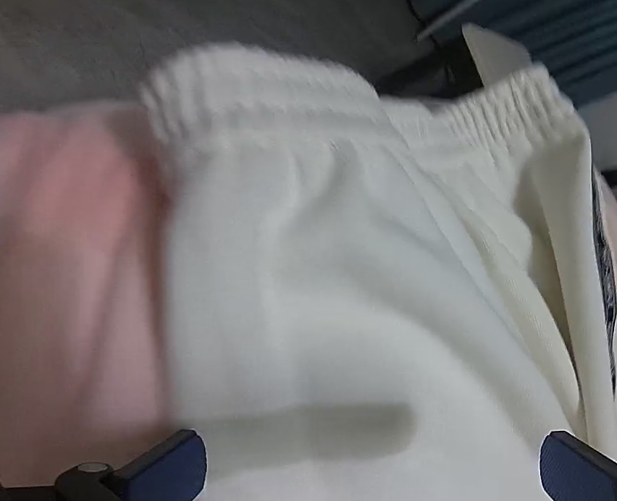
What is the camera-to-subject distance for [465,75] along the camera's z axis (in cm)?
126.2

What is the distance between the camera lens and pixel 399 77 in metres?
1.411

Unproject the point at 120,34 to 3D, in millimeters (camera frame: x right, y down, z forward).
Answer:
(-424, -483, 1095)

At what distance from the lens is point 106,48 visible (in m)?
1.063

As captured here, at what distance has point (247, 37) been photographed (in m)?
1.367

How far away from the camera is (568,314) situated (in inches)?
14.81

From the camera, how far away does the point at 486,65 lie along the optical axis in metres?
1.218

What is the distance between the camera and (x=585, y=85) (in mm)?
1748

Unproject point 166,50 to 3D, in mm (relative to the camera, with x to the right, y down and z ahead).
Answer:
(-334, -465, 1174)

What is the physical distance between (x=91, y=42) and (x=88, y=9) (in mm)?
93

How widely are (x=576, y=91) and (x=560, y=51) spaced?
0.545 ft

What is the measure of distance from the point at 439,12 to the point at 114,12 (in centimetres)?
137.9

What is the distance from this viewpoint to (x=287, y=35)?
1.484m

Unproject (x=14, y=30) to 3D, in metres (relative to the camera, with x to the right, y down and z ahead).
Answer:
(-0.602, -0.453, 0.919)

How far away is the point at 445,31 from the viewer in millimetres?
2010
